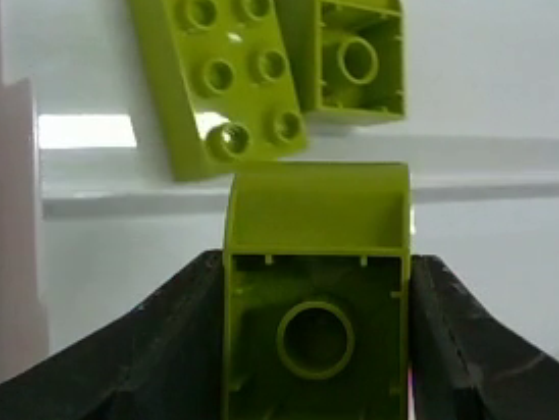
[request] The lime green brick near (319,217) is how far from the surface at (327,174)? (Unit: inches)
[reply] 0.3 in
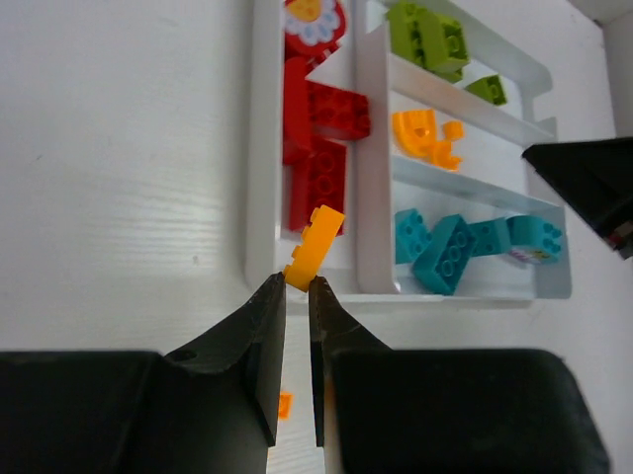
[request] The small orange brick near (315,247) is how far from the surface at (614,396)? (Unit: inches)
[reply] 22.7 in
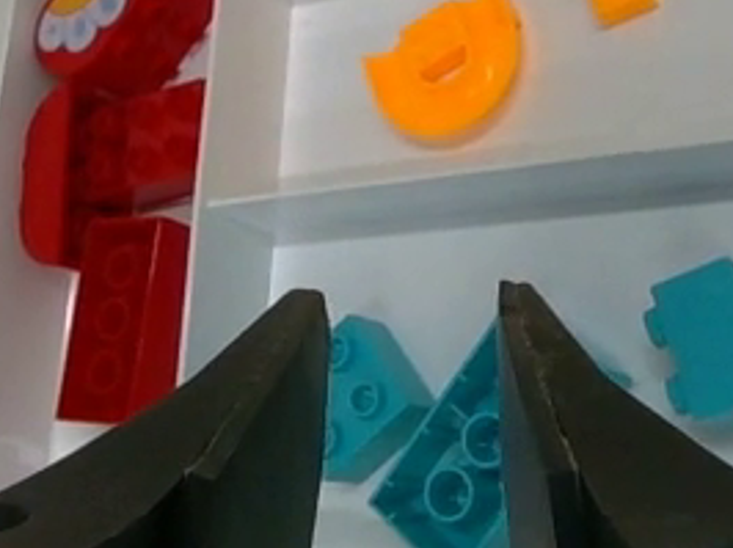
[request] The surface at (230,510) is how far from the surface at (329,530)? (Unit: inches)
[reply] 8.8 in
